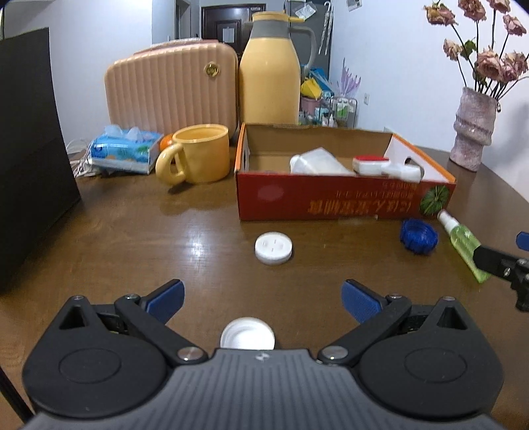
To get to the white cap @ x=247, y=334, must the red cardboard box @ x=330, y=201 move right or left in the picture? Format: JSON
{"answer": "left"}
Which way, up or down in the image, would the red cardboard box @ x=330, y=201 have to slide to end up at the white cap @ x=247, y=334? Format: JSON
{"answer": "down"}
To reach the blue ridged lid @ x=418, y=236, which way would the red cardboard box @ x=330, y=201 need to slide across the image, right or left? Format: JSON
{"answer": "right"}
In this wrist-camera shot, is the blue ridged lid @ x=418, y=236 to the right or the left of the white round disc @ x=273, y=247? Format: JSON
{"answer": "right"}
Is the white round disc @ x=273, y=247 less than 3 inches wide from edge to edge? Format: JSON
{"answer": true}
